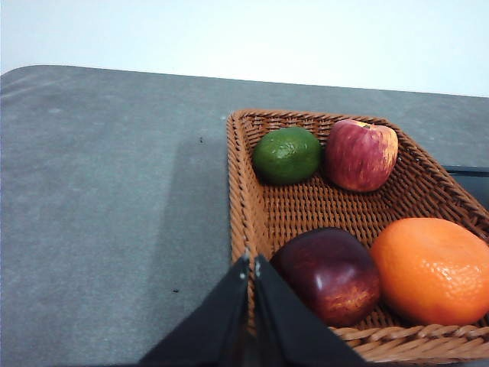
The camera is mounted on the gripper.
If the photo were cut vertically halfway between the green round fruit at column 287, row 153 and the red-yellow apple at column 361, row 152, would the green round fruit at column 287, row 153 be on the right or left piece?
left

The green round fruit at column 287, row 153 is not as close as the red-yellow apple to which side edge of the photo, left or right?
right

